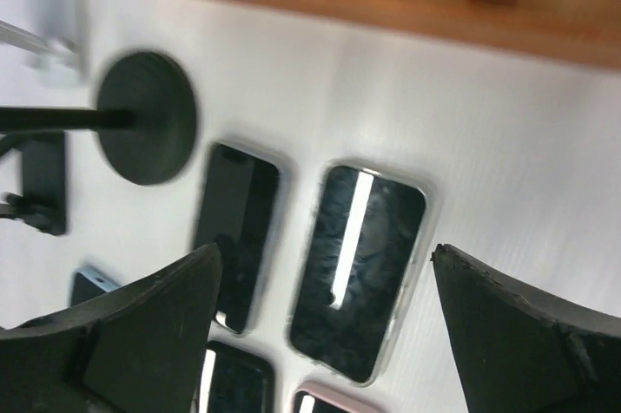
The approach depth from the fingertips to the phone @ column 93, row 284 is about 101 mm.
The left/right displacement of the phone @ column 93, row 284 relative to the tool tip is 242 mm to the left.
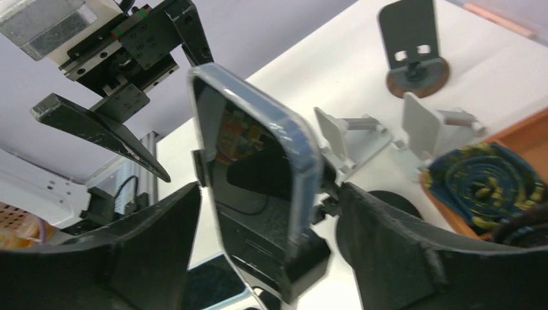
The approach depth from the fingertips to the phone stand @ column 358, row 137 is about 222 mm.
The left/right displacement of the phone stand @ column 358, row 137 relative to the tool tip is 139 mm to the right.
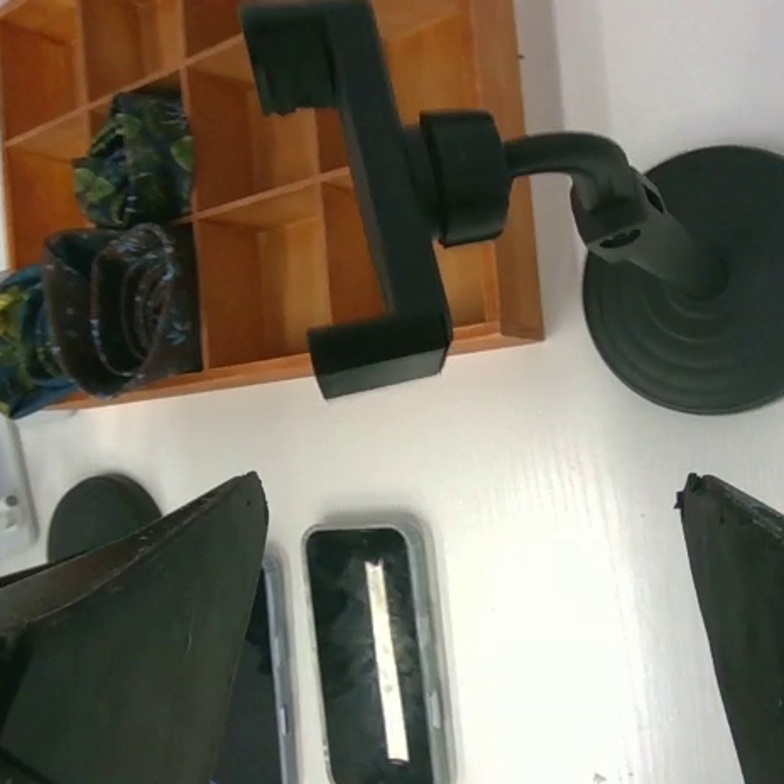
The approach depth from the fingertips to the phone @ column 367, row 573 is about 96 mm.
The left/right displacement of the phone @ column 367, row 573 relative to the tool tip is 59 mm to the left.
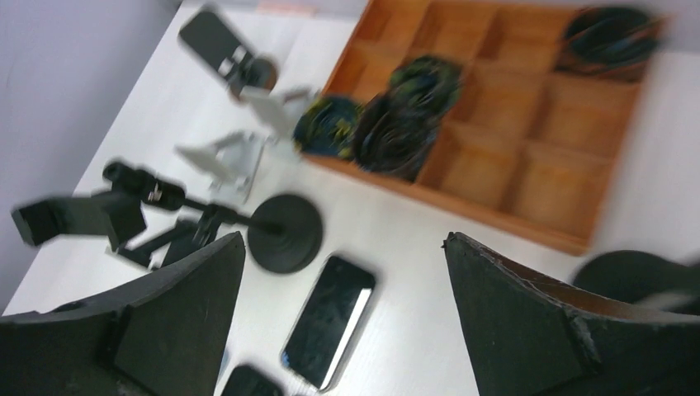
The approach depth from the fingertips to the phone @ column 314, row 354 is about 41 mm.
The left/right displacement of the phone @ column 314, row 354 relative to the tool tip is 38 mm to the left.
